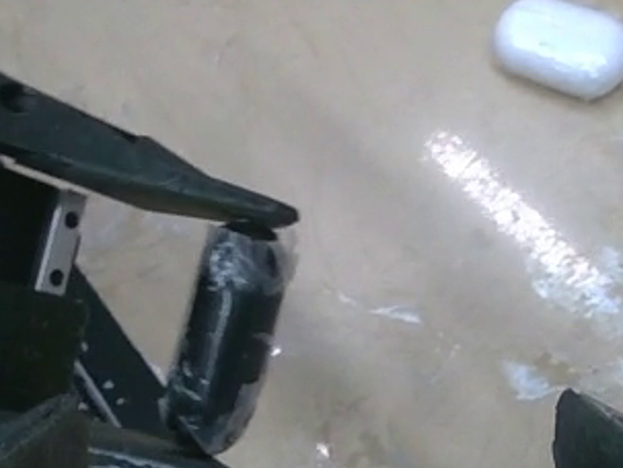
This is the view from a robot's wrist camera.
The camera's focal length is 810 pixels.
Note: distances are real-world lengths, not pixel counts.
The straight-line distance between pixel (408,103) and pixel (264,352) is 0.24m.
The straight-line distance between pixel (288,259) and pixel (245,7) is 0.30m.
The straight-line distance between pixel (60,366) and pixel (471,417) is 0.19m.
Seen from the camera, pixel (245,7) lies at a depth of 0.49m.
